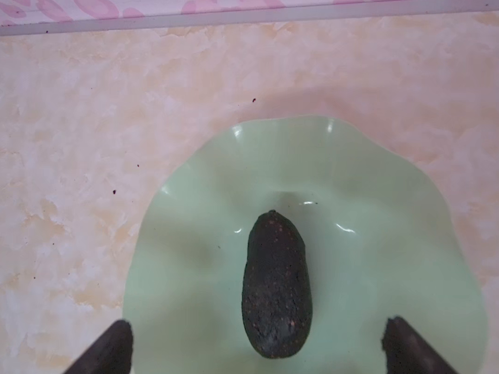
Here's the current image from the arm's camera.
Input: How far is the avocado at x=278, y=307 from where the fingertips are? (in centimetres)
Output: 12.2
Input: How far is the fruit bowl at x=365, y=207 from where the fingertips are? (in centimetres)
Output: 16.6
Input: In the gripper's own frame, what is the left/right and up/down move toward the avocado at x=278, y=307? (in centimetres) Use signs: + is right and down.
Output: 1.7, 8.9
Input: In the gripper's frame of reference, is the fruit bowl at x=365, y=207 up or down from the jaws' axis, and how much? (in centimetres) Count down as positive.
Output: 5.1
